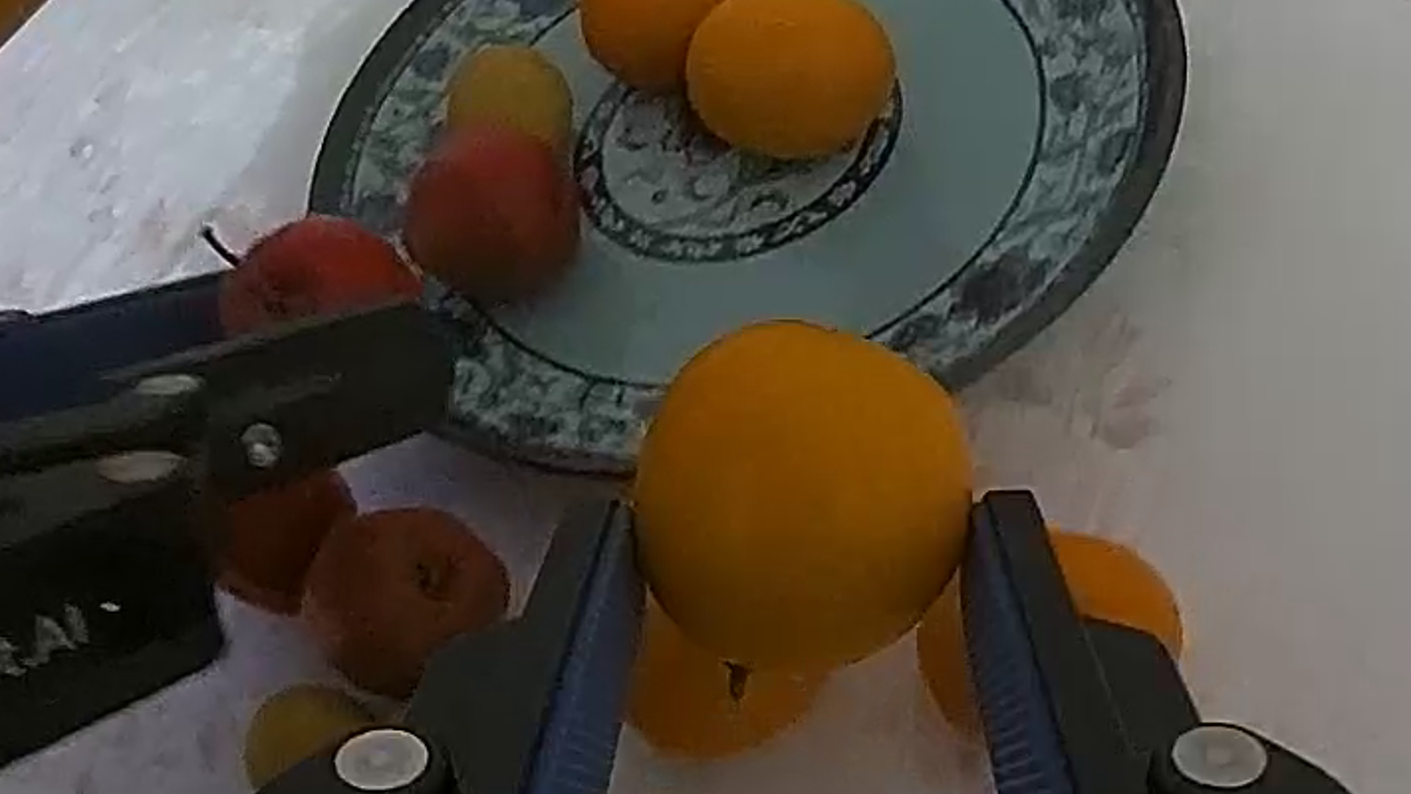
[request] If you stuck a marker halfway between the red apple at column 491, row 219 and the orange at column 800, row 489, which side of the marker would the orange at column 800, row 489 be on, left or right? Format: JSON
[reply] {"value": "right"}
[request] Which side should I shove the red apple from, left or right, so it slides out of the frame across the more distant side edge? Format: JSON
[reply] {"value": "left"}
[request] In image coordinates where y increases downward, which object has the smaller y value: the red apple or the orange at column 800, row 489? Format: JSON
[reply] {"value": "the red apple"}
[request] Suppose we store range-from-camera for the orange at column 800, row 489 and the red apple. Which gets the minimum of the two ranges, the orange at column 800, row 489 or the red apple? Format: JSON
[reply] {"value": "the orange"}
